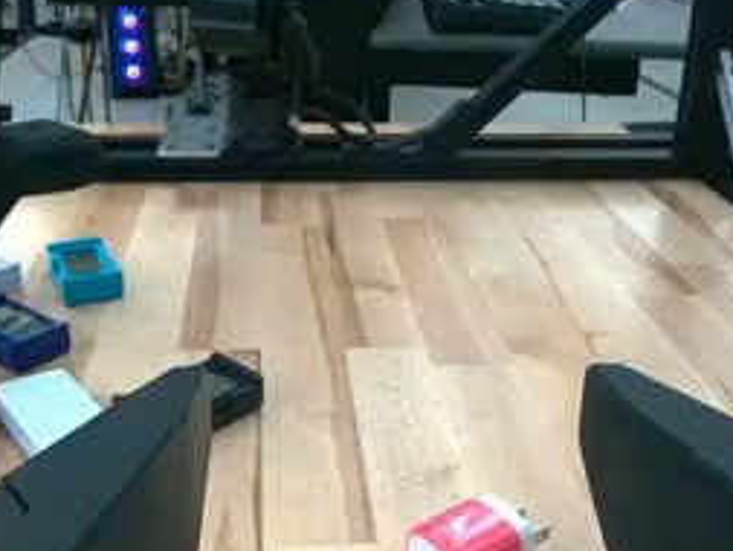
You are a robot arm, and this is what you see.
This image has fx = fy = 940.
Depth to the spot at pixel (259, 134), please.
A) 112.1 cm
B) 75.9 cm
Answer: B)
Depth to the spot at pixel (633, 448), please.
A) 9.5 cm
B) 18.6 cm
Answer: A)
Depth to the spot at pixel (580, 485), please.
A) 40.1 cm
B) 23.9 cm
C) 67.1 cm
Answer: A)
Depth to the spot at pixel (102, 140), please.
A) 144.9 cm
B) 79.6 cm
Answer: B)
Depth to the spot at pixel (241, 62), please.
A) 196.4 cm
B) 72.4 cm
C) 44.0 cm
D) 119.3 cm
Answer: B)
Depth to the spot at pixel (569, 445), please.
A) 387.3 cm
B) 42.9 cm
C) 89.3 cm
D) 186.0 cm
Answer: B)
